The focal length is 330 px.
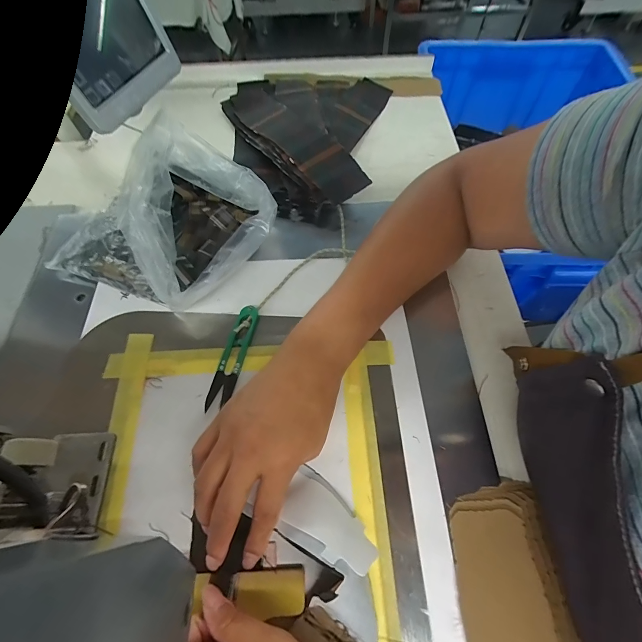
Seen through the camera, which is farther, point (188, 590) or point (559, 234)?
point (559, 234)

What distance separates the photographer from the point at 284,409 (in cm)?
24.4

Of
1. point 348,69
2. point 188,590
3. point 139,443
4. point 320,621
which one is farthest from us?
point 348,69

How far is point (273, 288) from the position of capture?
13.91 inches

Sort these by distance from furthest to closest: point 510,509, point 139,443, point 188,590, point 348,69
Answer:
point 348,69, point 139,443, point 510,509, point 188,590

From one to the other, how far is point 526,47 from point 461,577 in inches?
36.03

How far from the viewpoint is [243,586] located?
23.4 centimetres

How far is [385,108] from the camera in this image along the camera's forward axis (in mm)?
513

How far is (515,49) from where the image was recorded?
664mm

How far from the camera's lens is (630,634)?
0.551 ft

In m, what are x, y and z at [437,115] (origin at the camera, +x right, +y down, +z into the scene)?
(0.176, -0.309, 0.501)

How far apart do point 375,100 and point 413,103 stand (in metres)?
0.06

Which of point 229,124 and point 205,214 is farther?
point 229,124

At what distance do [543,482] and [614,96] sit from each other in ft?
0.82

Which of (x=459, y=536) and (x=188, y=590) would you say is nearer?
(x=188, y=590)

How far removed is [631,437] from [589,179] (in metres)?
0.15

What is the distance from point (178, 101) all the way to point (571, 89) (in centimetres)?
83.5

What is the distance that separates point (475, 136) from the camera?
75.3 centimetres

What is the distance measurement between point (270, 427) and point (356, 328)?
0.10 metres

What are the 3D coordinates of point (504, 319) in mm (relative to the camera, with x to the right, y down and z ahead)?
(190, -2, 345)

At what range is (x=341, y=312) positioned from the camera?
0.886 ft

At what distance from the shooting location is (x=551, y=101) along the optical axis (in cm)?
77.3

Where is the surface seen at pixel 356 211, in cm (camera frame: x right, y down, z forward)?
(4.4, -13.4, 40.9)
